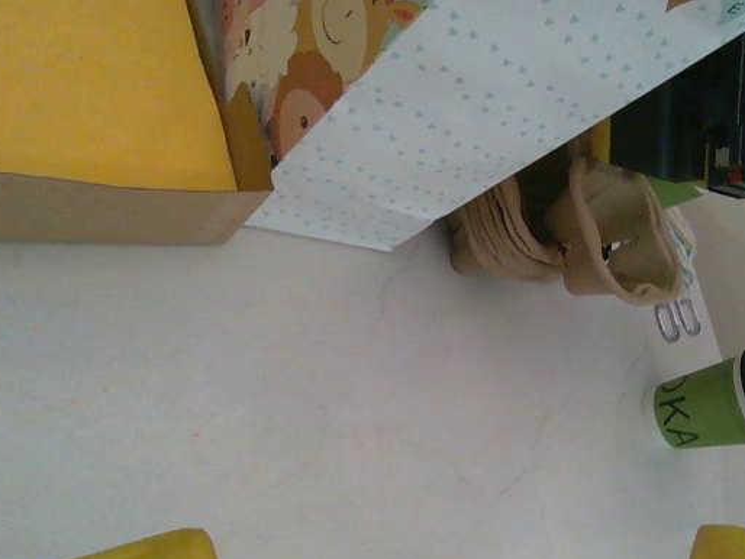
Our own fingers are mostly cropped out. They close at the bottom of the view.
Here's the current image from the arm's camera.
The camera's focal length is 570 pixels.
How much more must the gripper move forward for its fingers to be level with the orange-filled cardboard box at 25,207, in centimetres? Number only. 14.1
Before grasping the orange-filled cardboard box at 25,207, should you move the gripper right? No.
